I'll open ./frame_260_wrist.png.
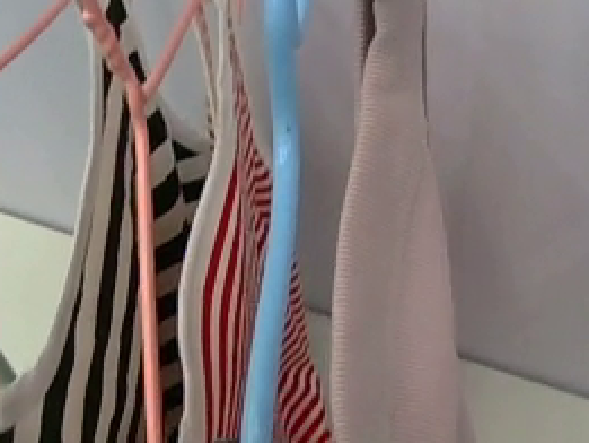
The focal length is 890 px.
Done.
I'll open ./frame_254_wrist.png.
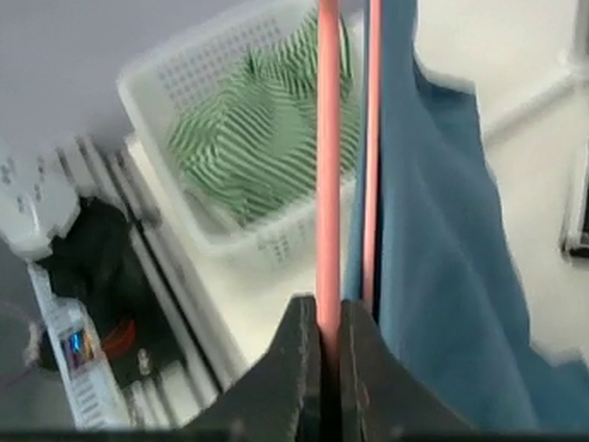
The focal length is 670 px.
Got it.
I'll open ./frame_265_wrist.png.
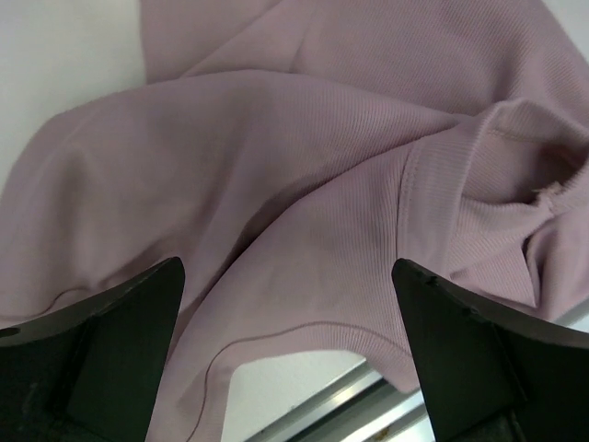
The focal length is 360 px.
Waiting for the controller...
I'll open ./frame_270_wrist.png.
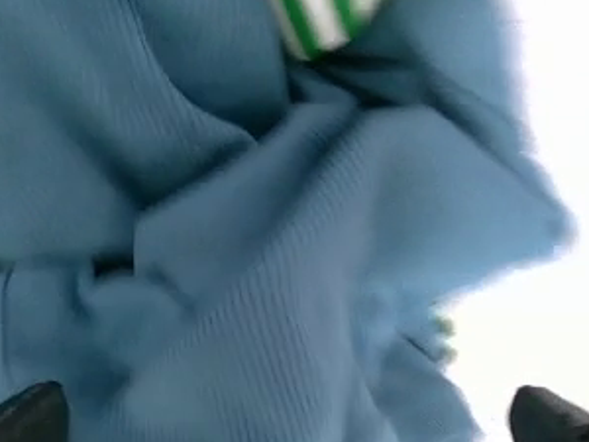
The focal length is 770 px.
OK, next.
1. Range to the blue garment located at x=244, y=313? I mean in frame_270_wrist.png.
About 148 mm.
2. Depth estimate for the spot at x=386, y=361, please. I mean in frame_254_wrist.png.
About 102 mm.
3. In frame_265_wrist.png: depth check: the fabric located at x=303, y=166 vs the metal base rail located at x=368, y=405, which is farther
The metal base rail.
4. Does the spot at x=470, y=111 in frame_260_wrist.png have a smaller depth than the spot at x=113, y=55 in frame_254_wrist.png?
Yes.
